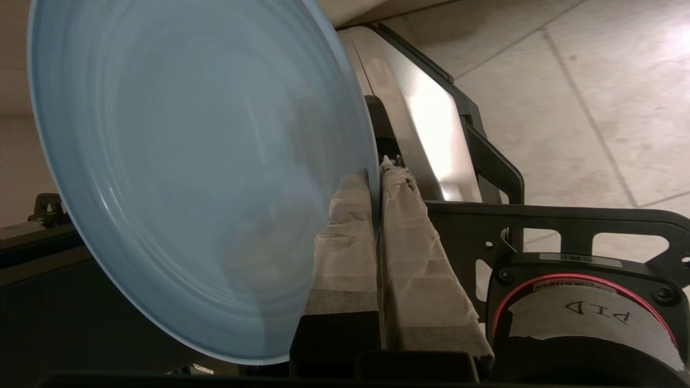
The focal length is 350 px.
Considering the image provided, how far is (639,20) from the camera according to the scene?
1.742ft

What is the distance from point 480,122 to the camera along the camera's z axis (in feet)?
1.558

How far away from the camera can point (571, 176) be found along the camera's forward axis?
640 millimetres

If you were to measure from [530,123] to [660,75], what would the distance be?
0.621 feet

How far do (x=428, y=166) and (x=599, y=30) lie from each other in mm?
392

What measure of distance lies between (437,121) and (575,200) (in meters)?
0.380

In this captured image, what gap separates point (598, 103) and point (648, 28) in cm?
12.0

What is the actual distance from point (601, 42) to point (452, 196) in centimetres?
38.5

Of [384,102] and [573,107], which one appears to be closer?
[384,102]

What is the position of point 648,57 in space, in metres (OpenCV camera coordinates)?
(0.471, -0.214, 0.539)

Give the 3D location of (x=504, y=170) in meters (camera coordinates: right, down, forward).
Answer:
(0.207, -0.032, 0.458)

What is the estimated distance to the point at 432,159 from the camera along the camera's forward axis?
1.518ft

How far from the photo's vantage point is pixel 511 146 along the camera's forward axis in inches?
26.57

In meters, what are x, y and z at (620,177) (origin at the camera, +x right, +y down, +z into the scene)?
(0.480, -0.031, 0.605)

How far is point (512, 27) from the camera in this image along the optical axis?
2.033 ft

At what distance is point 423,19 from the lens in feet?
2.272

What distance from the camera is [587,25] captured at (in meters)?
0.567

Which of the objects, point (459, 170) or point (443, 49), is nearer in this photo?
point (459, 170)

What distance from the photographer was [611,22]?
552 millimetres
